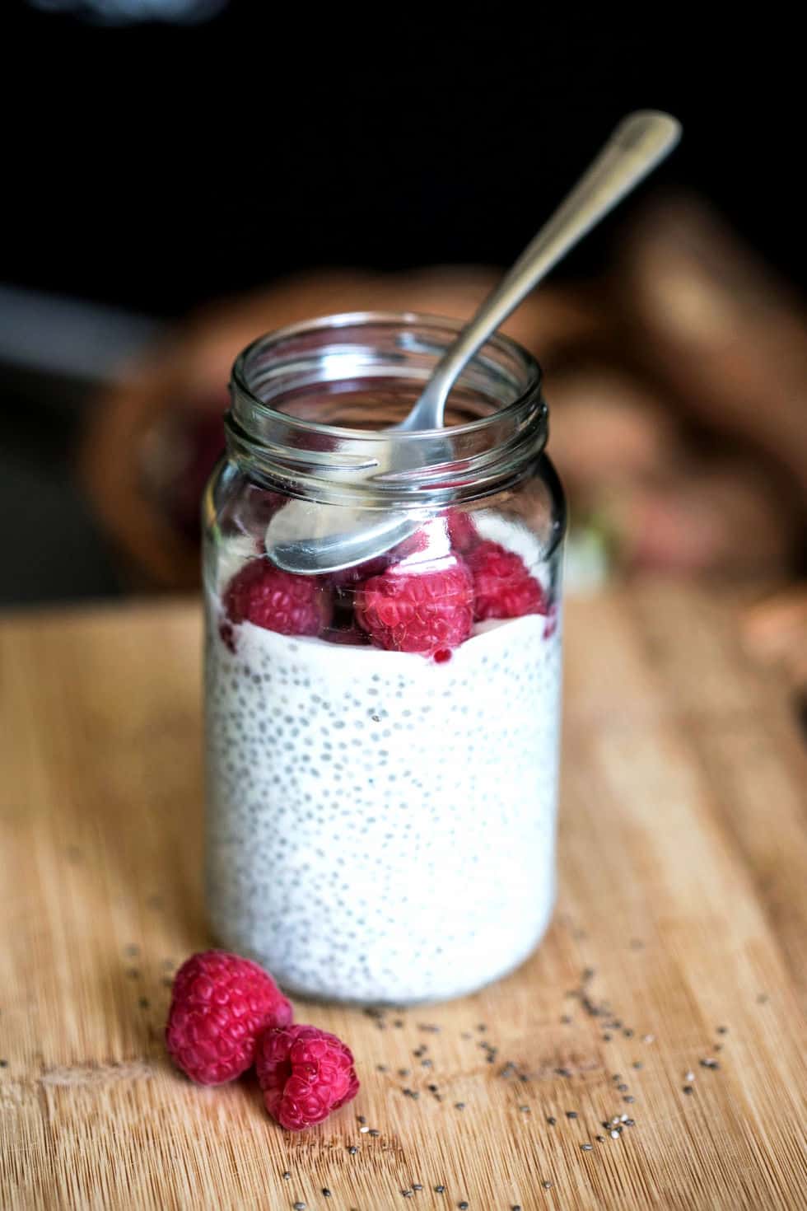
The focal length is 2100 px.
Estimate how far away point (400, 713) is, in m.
0.404
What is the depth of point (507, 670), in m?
0.410
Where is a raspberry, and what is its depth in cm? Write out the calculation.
Pixel: (221, 1015)
Opposite edges: (193, 1079), (245, 959)
Span in the image = sqrt((245 - 193)**2 + (1079 - 959)**2) = 131 px
True span ~ 2.5 cm
Distance from the camera = focal length * true span / span in the image = 2100 * 2.5 / 131 = 40.1 cm
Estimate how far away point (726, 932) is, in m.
0.458
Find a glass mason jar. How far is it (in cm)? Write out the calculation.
Pixel: (383, 666)
Opposite edges: (383, 1000), (387, 317)
Span in the image = sqrt((387 - 383)**2 + (1000 - 317)**2) = 683 px
True span ~ 13.5 cm
Distance from the camera = focal length * true span / span in the image = 2100 * 13.5 / 683 = 41.5 cm
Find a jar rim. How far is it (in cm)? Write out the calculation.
Pixel: (383, 447)
Opposite edges: (232, 404), (544, 423)
Span in the image = sqrt((544 - 232)**2 + (423 - 404)**2) = 313 px
True span ~ 6.0 cm
Distance from the camera = focal length * true span / span in the image = 2100 * 6.0 / 313 = 40.3 cm
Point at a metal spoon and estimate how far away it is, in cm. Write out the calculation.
Pixel: (553, 241)
Opposite edges: (299, 572), (662, 114)
Span in the image = sqrt((662 - 299)**2 + (572 - 114)**2) = 584 px
True span ~ 11.2 cm
Distance from the camera = focal length * true span / span in the image = 2100 * 11.2 / 584 = 40.3 cm
